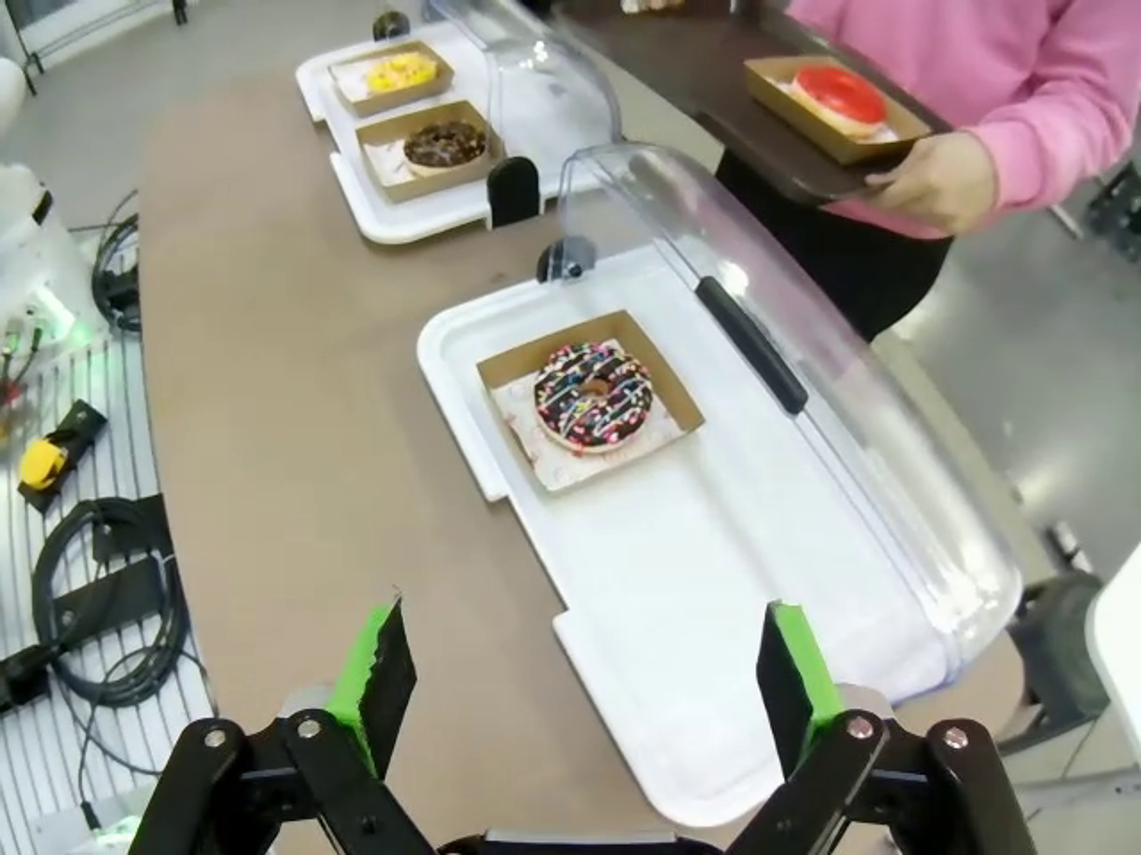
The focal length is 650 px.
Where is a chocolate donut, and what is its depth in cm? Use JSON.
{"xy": [592, 390], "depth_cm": 50.2}
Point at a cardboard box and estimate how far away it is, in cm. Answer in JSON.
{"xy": [845, 150], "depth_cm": 46.0}
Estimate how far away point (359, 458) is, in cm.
50.5
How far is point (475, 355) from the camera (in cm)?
54.2
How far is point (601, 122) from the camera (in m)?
0.64
